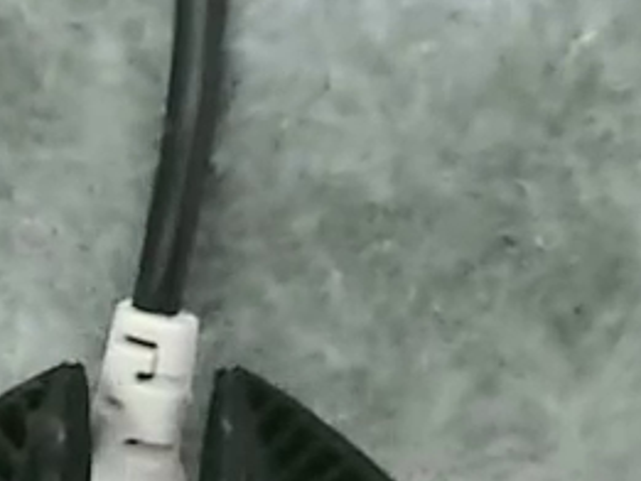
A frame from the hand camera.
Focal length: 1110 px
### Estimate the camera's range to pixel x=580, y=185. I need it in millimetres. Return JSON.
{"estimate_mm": 130}

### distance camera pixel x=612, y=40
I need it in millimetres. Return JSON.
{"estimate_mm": 125}

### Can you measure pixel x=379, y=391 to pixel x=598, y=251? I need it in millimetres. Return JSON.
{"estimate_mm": 29}

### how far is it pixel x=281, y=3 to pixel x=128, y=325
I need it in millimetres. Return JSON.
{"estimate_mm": 41}

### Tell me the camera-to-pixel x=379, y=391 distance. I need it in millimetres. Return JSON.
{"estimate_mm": 136}

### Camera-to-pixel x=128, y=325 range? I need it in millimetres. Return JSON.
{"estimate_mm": 129}

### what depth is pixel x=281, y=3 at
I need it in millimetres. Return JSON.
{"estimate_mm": 122}

